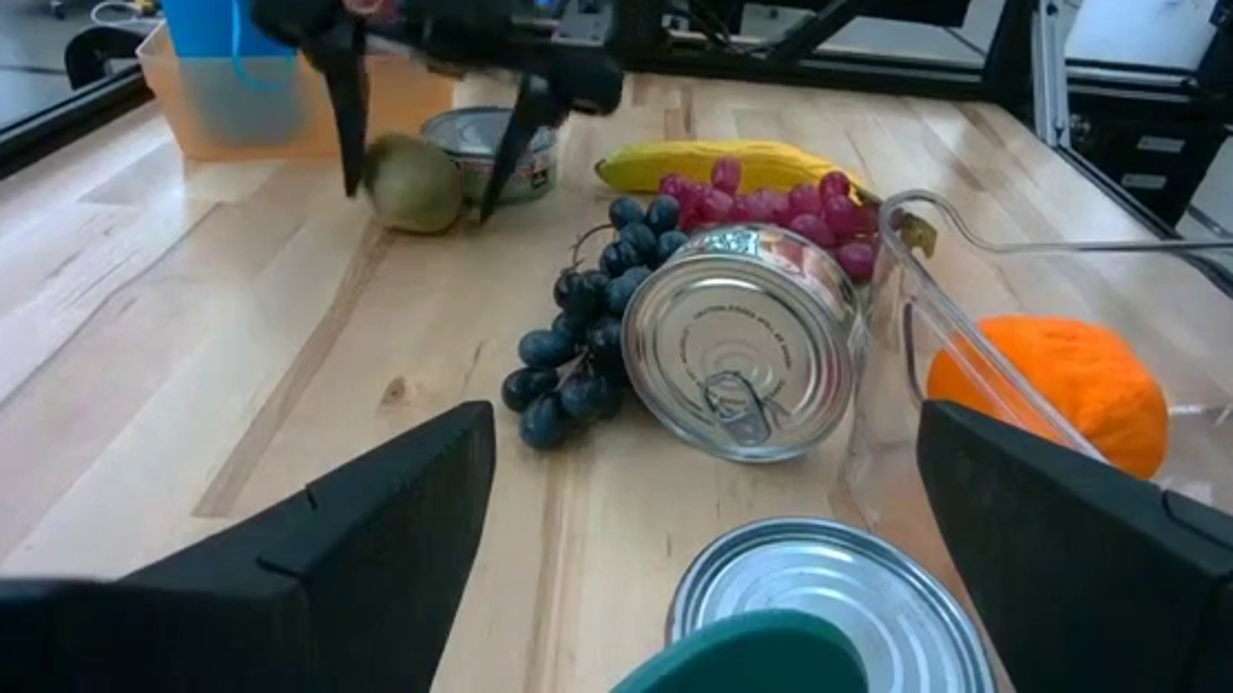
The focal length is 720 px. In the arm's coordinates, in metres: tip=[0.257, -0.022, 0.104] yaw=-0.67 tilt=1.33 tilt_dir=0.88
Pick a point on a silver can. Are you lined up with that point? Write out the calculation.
Silver can: pixel (740, 339)
Spot straight below the gripper: below the picture
Error right in the picture ≈ 0.028 m
Error up in the picture ≈ 0.119 m
Picture right, in the arm's axes = (cos(yaw), sin(yaw)) = (cos(-0.67), sin(-0.67)) = (0.784, -0.621)
Picture up, in the arm's axes = (-sin(yaw), cos(yaw)) = (0.621, 0.784)
Move = error right * picture right + error up * picture up = 0.028 * (0.784, -0.621) + 0.119 * (0.621, 0.784) = (0.096, 0.076) m
Target = tip + move = (0.257, -0.022) + (0.096, 0.076) = (0.353, 0.054) m
Length of the move = sqrt(0.096^2 + 0.076^2) = 0.122 m
Lined up (within 0.02 m)? 0.122 >= 0.02, so no
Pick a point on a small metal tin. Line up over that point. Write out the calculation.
Small metal tin: pixel (481, 136)
Spot straight below the gripper: below the picture
Error right in the picture ≈ -0.103 m
Error up in the picture ≈ 0.342 m
Picture right, in the arm's axes = (cos(yaw), sin(yaw)) = (cos(-0.67), sin(-0.67)) = (0.784, -0.621)
Picture up, in the arm's axes = (-sin(yaw), cos(yaw)) = (0.621, 0.784)
Move = error right * picture right + error up * picture up = -0.103 * (0.784, -0.621) + 0.342 * (0.621, 0.784) = (0.132, 0.332) m
Target = tip + move = (0.257, -0.022) + (0.132, 0.332) = (0.389, 0.310) m
Length of the move = sqrt(0.132^2 + 0.332^2) = 0.357 m
Lined up before the move (within 0.02 m)? 0.357 >= 0.02, so no
